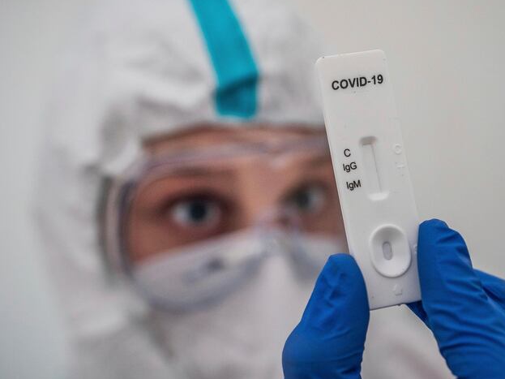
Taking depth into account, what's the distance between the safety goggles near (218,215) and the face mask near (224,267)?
It's about 0.031 m.
